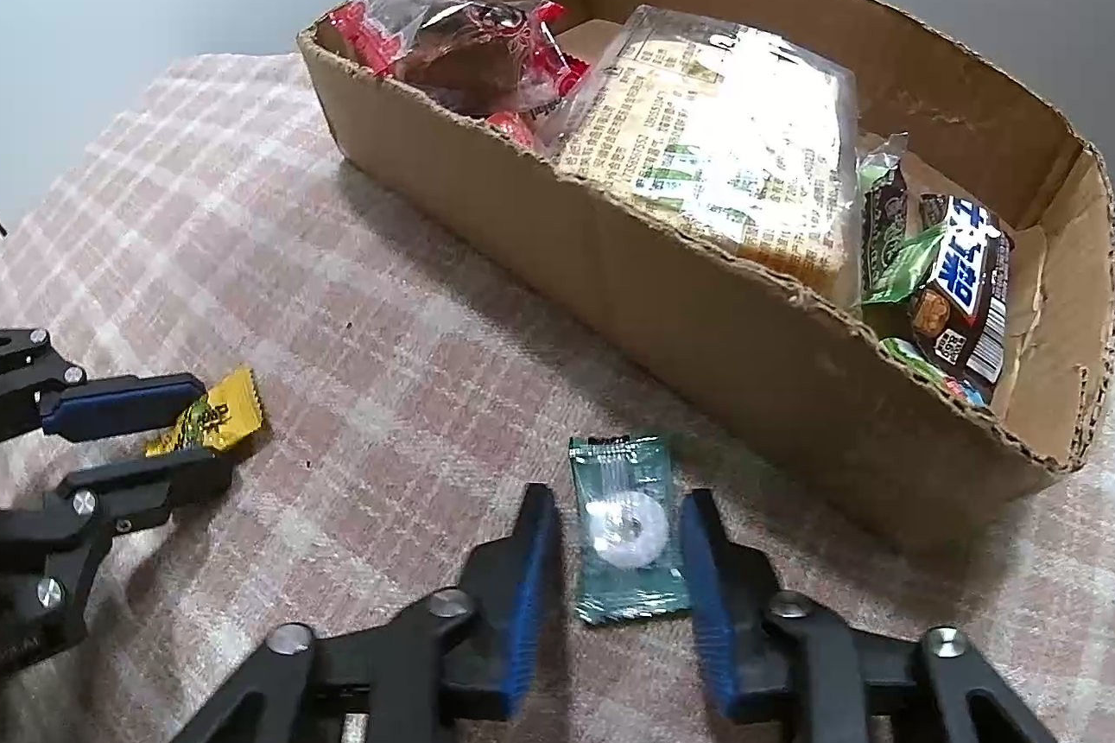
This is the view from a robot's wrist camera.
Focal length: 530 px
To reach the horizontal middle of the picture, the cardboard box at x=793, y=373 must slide left.
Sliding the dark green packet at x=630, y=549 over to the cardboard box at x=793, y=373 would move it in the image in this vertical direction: up.
